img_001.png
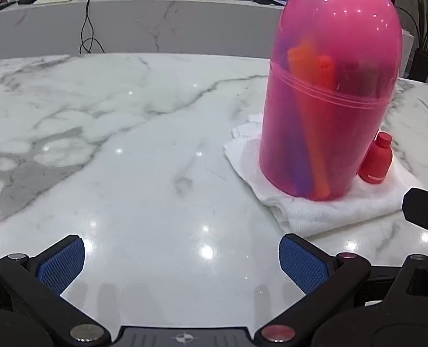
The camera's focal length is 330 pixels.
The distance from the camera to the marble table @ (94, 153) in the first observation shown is 10 inches.
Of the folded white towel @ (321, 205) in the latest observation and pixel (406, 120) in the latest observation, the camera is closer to the folded white towel @ (321, 205) in the latest observation.
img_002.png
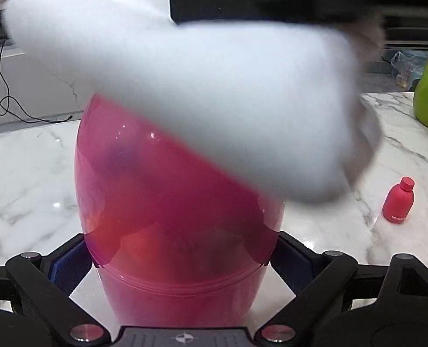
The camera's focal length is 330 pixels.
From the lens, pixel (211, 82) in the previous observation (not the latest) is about 15 inches away.
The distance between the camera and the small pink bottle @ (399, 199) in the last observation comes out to 10 inches.
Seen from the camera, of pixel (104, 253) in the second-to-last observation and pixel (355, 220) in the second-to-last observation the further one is pixel (355, 220) in the second-to-last observation.
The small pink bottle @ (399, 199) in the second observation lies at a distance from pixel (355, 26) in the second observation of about 9 inches.
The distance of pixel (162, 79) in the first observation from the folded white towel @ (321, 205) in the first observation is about 10 inches.
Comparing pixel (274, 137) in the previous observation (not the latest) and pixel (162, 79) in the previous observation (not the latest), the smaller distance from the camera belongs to pixel (274, 137) in the previous observation (not the latest).
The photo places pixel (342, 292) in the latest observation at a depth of 3 inches.
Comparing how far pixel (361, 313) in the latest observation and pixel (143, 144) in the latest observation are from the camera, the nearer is pixel (361, 313) in the latest observation.
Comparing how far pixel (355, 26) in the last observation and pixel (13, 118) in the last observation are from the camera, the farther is pixel (13, 118) in the last observation.
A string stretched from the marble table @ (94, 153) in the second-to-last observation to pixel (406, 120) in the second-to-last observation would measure 15 inches.
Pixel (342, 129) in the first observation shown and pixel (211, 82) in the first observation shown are 9 inches apart.
